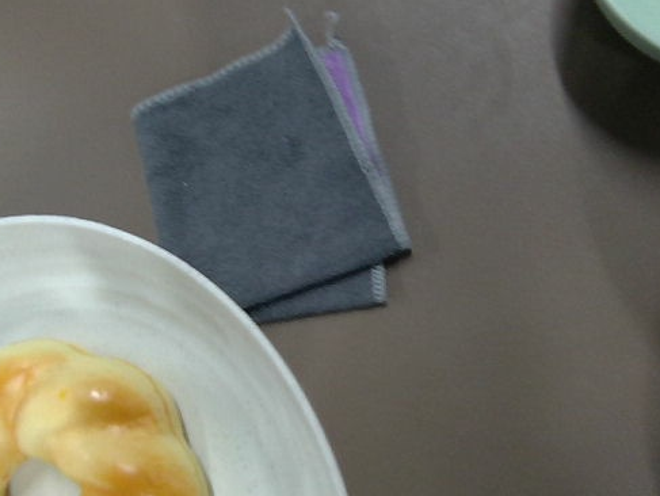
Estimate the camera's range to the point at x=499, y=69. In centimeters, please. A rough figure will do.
That's 30 cm.

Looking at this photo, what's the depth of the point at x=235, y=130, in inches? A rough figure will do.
Around 13 in.

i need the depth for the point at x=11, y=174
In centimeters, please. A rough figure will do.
It's roughly 37 cm from the lens.

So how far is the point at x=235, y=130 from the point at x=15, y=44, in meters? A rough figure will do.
That's roughly 0.16 m.

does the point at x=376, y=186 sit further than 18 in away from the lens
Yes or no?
No.

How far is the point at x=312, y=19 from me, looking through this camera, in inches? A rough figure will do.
Somewhere near 13 in.

